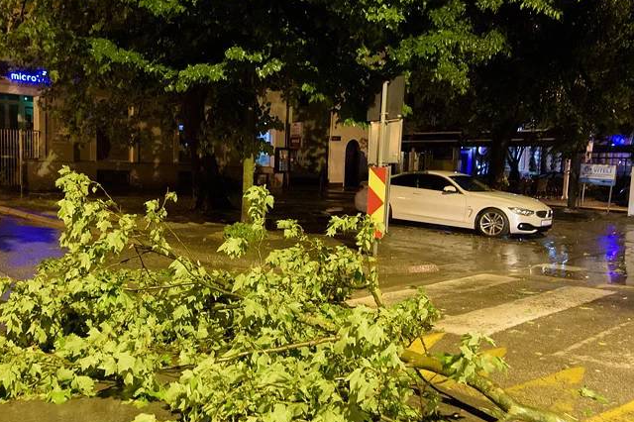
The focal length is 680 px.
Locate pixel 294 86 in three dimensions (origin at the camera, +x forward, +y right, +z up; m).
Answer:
(14.52, -0.42, 2.55)

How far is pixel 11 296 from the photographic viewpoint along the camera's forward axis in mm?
5690

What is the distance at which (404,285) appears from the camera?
378 inches

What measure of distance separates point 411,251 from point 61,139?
733 inches

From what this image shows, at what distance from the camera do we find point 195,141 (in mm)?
18425

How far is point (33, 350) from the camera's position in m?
5.14

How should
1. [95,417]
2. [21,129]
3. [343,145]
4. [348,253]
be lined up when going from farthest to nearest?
[343,145] → [21,129] → [348,253] → [95,417]

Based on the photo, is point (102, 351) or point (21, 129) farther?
point (21, 129)

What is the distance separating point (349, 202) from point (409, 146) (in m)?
12.3

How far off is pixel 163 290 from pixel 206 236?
9.24m

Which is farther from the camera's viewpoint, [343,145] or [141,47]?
[343,145]

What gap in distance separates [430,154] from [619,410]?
36.5 metres

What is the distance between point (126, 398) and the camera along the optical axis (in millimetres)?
4905

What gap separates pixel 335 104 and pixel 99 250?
9410 mm

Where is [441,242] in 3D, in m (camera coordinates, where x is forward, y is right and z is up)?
(14.88, 2.78, -0.70)

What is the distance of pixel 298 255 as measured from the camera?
5.99 metres

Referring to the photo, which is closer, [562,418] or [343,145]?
[562,418]

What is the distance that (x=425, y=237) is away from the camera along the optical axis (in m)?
15.7

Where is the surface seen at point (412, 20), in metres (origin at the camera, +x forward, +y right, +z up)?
(13.40, 1.88, 3.67)

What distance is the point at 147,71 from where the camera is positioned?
1351 cm

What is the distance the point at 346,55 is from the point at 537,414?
10.3 m

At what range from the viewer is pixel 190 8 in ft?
40.9

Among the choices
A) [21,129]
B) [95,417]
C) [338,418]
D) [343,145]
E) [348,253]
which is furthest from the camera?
[343,145]
